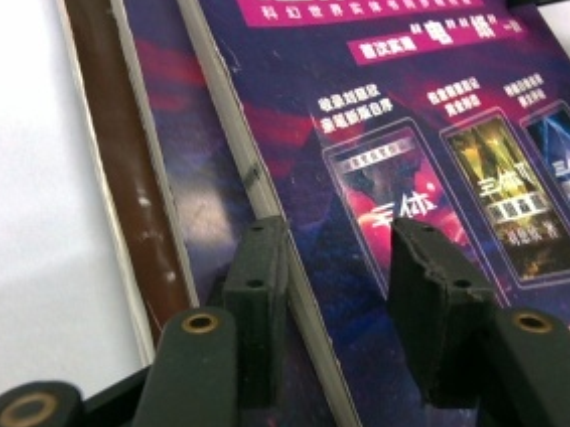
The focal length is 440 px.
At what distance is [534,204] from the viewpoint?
0.141 m

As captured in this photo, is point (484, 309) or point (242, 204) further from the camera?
point (242, 204)

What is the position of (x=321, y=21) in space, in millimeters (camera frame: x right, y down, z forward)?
(11, -60, 137)

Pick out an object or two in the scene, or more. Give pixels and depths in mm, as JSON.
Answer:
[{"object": "top book", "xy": [440, 109], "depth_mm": 142}]

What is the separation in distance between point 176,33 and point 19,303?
75 mm

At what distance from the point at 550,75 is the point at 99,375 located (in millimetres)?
200

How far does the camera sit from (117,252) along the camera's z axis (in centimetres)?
10.7

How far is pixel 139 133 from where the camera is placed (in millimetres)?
112

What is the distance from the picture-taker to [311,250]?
0.096 m

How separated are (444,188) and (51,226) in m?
0.105

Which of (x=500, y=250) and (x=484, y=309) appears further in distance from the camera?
(x=500, y=250)

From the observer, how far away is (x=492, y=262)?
11.9 cm

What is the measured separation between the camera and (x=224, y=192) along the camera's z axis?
98mm

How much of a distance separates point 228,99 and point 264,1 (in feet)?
0.143

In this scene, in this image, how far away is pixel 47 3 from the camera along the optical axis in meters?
0.137

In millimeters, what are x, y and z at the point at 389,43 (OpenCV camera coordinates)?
(36, -58, 149)

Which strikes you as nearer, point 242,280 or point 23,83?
point 242,280

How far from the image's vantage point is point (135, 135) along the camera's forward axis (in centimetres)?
11.5
